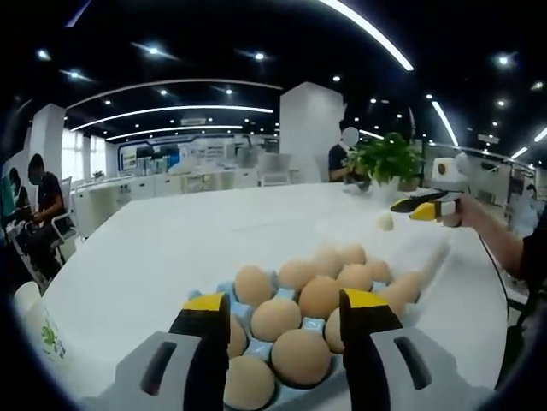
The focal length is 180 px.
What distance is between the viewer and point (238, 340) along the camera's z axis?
0.363 ft

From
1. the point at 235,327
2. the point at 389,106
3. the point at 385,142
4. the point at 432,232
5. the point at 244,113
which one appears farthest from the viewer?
the point at 244,113

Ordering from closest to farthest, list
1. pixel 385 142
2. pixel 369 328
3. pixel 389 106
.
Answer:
pixel 369 328
pixel 385 142
pixel 389 106

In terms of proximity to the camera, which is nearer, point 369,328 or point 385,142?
point 369,328

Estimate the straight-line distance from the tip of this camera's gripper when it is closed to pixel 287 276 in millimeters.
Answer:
60

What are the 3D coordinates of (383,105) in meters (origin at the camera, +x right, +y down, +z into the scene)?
(2.619, -2.627, 3.536)

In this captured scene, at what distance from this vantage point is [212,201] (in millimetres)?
712

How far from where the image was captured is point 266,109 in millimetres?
4590

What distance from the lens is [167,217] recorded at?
1.653 ft

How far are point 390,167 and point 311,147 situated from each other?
9.118ft

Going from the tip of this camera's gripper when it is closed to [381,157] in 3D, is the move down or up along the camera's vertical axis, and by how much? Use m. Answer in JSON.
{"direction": "up", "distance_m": 0.279}

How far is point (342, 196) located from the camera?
0.843m

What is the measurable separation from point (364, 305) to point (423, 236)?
0.439 metres

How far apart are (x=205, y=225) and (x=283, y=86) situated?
4.177 metres

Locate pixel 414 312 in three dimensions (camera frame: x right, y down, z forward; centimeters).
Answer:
(17.1, 13.2, 15.4)

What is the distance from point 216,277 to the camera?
0.813 feet

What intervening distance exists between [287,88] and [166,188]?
3382mm

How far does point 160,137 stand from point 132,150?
40.79 inches

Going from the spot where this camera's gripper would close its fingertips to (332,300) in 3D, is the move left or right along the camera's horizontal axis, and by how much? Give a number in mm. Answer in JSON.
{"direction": "right", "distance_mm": 50}

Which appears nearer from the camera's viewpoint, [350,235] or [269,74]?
[350,235]

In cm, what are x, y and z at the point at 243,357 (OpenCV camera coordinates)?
(-2.5, 10.0, 9.0)

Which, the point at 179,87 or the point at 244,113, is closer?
the point at 179,87

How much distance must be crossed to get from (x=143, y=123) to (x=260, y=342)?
6.463m

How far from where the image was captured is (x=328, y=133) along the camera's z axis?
338.6cm

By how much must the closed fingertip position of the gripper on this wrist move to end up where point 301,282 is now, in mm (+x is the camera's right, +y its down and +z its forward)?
(24, 25, 50)

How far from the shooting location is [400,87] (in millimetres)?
2626

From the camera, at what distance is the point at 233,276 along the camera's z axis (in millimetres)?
256
